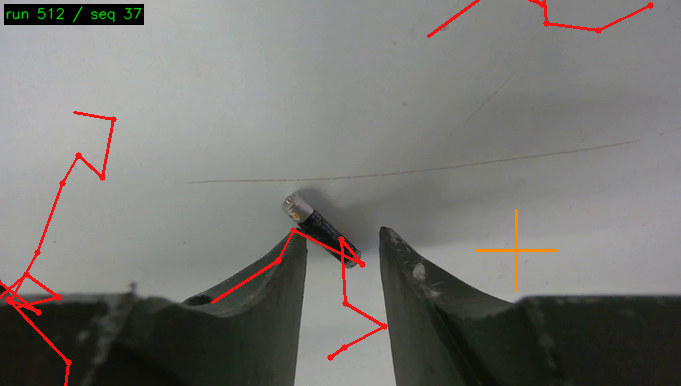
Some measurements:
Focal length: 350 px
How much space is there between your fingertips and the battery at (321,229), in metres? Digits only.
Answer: 0.010
